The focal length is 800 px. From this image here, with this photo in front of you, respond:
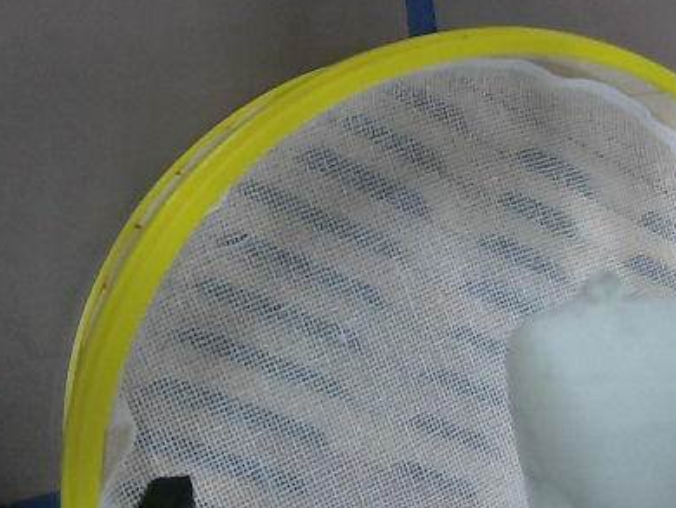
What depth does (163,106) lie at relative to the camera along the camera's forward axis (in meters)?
0.23

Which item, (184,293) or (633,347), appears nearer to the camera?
(633,347)

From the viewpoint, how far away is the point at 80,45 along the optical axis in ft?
0.73

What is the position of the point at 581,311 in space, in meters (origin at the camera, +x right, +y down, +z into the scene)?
(0.053, 0.012, 0.173)

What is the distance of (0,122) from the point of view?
0.22 metres

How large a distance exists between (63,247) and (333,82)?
0.09 meters

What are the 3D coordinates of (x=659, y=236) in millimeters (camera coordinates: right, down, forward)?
(103, -5, 253)

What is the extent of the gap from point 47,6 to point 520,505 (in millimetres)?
199

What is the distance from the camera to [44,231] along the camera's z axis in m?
0.22

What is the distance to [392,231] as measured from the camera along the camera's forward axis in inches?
8.90

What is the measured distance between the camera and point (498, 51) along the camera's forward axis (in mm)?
201

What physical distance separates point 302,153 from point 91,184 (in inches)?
2.41

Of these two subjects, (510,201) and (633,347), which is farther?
(510,201)

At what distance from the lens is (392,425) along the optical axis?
0.762ft

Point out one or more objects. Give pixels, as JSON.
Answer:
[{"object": "yellow-rimmed mesh-lined steamer basket", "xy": [117, 307]}]

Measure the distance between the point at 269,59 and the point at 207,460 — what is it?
0.12 meters

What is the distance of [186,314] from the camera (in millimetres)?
207

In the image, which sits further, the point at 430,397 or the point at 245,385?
the point at 430,397
